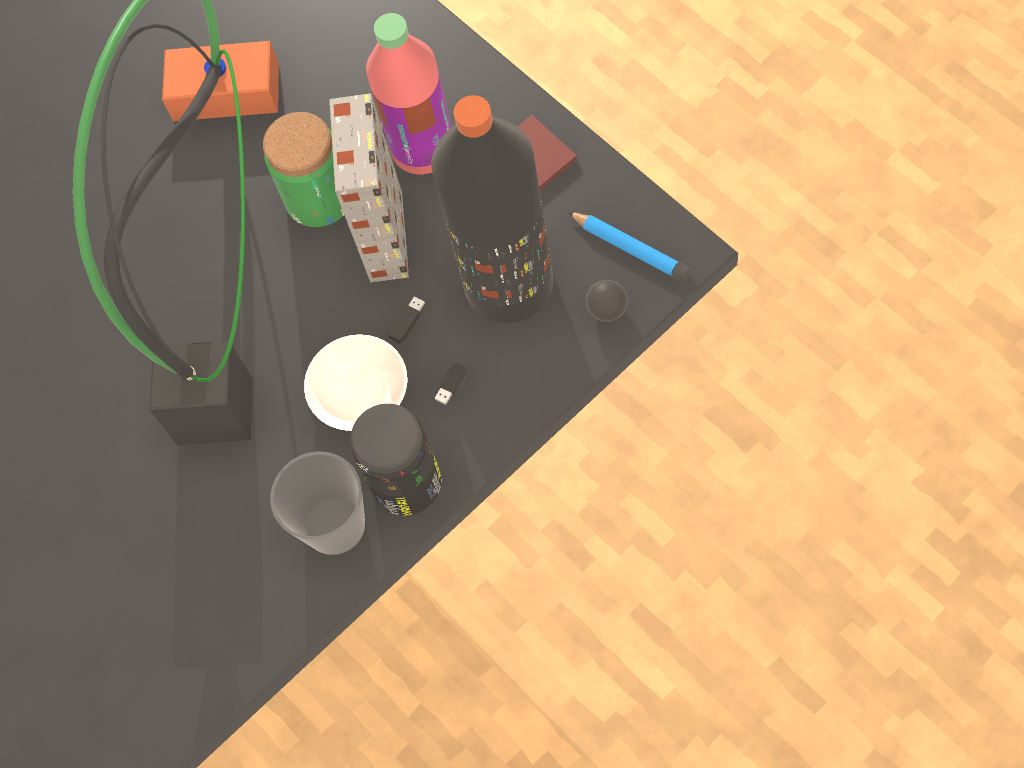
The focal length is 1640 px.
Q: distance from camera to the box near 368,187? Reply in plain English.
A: Maybe 1.46 m.
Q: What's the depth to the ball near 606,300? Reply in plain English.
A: About 1.55 m.
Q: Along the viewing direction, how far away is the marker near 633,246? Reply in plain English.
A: Approximately 1.60 m.
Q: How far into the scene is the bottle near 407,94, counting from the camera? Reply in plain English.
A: 1.54 m.
